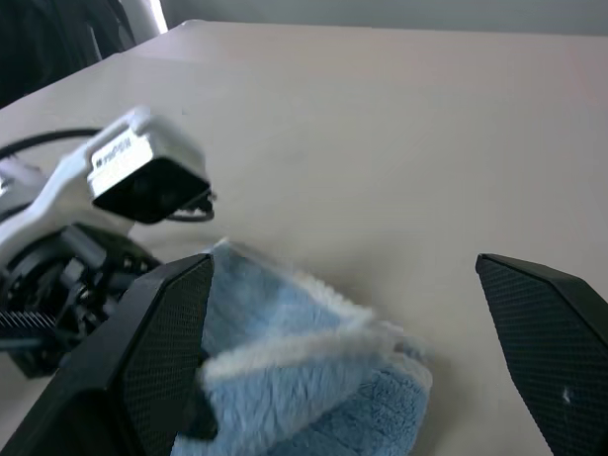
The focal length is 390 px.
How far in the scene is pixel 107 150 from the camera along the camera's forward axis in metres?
0.172

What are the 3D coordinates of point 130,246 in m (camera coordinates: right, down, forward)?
(-0.083, 0.009, 0.187)

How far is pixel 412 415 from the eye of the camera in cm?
15.9

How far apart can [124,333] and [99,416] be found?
12 millimetres

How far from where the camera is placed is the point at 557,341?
0.233 ft

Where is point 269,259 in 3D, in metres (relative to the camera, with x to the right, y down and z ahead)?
(-0.022, 0.020, 0.245)

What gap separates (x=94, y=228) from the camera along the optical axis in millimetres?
183

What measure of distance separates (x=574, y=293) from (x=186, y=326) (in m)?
0.076

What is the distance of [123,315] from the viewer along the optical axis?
0.222 ft

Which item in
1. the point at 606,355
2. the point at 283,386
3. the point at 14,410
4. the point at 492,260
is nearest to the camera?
the point at 606,355

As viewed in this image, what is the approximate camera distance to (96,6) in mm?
825

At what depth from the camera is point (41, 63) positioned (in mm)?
828

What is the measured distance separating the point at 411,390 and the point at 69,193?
0.174 meters

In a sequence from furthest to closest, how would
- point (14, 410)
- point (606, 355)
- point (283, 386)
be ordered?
point (14, 410) > point (283, 386) > point (606, 355)

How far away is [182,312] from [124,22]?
100.4 cm

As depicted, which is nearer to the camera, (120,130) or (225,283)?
(120,130)

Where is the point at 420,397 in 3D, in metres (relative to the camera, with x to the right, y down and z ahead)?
(0.049, 0.070, 0.162)

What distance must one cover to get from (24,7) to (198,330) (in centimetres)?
101.6

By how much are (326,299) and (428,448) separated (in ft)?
0.281

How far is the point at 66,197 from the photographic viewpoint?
17.6cm

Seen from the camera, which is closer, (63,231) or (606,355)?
(606,355)

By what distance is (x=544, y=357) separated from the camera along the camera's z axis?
0.075 meters

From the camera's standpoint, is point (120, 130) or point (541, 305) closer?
point (541, 305)
